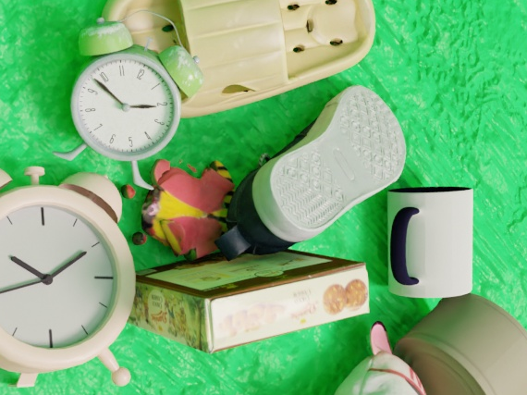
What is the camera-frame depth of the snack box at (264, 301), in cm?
66.1
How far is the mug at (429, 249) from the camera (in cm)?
79.4
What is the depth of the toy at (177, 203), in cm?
68.8
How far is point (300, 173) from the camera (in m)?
0.681
